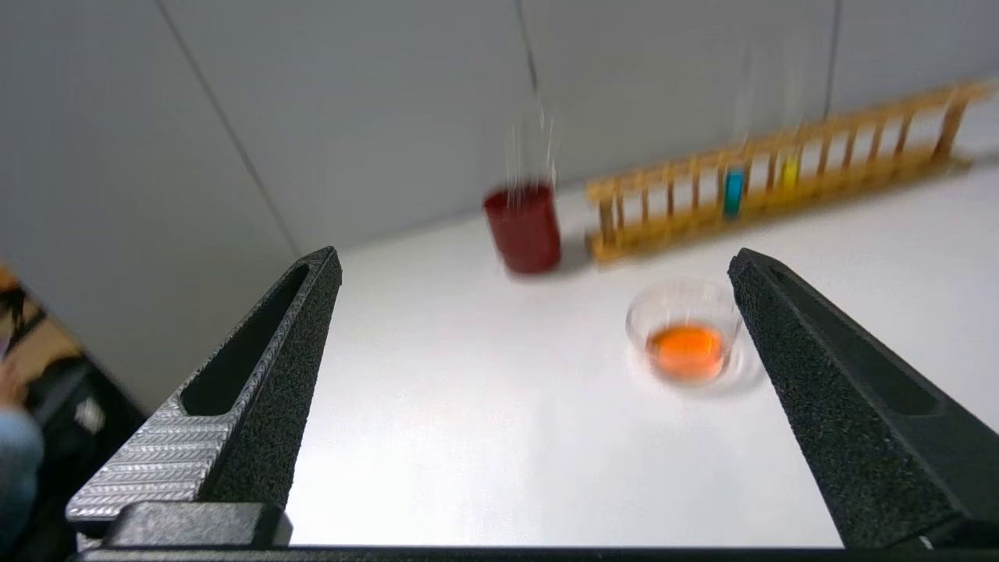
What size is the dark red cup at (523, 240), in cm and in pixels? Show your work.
True size ≈ 10.5 cm
Edge pixels: (515, 185), (529, 273)
Apparent size = sqrt((529 - 515)^2 + (273 - 185)^2) = 89 px
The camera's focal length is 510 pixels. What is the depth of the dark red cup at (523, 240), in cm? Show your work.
Depth = focal length * true size / apparent size = 510 * 10.5 / 89 = 60.2 cm
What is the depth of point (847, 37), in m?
0.658
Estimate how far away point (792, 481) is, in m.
0.310
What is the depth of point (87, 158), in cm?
67.6
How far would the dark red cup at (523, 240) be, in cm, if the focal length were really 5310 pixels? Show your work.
Depth = focal length * true size / apparent size = 5310 * 10.5 / 89 = 626.5 cm
